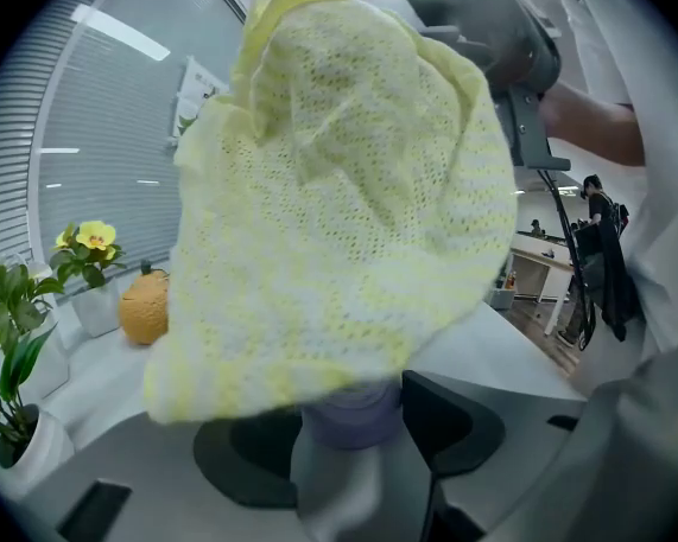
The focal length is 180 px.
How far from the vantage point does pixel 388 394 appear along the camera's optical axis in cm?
8.1

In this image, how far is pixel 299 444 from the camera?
77mm

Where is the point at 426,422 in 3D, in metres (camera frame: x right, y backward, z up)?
(0.038, -0.058, -0.068)

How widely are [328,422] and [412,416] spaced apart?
4.6 cm

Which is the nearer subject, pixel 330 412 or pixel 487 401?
pixel 487 401

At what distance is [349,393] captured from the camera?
8.3cm

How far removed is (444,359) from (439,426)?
0.115 m

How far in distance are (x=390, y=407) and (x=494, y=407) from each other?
0.061 meters

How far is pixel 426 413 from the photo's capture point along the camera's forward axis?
5.9 cm

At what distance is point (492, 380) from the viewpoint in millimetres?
111

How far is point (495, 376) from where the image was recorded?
113mm

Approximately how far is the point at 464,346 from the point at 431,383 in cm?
14.0

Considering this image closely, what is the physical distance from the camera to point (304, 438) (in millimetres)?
81

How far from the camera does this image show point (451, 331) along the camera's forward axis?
0.188 meters

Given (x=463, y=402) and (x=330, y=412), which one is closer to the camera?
(x=463, y=402)

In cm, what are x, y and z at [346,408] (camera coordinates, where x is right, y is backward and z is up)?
(0.3, -8.7, -8.0)

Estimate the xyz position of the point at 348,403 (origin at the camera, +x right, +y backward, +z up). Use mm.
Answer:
(4, -85, -74)

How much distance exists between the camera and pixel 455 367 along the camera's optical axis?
0.133m

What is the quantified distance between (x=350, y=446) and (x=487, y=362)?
156 millimetres

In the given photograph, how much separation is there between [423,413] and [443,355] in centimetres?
11.4
